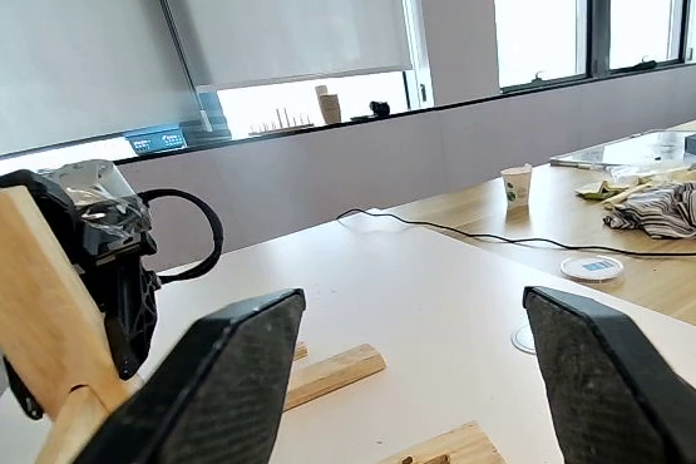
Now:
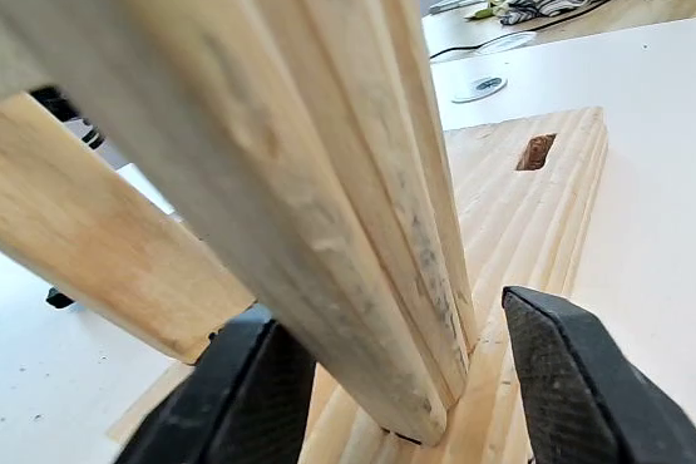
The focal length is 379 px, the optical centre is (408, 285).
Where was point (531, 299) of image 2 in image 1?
on the gripper
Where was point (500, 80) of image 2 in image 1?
hidden
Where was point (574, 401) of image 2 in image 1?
on the gripper
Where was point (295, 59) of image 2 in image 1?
out of view
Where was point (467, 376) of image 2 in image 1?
out of view
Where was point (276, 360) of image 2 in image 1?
on the gripper
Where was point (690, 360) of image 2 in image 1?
out of view
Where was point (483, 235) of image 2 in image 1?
out of view
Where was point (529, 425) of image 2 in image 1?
on the gripper
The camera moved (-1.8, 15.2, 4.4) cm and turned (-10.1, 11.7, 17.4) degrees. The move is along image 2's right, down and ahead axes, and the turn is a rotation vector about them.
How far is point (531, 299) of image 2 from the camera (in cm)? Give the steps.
In image 1: it moves with the camera, so can't triangulate
Estimated depth ≈ 8.8 cm
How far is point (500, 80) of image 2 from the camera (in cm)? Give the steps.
In image 1: hidden, so can't triangulate
Estimated depth ≈ 38.8 cm
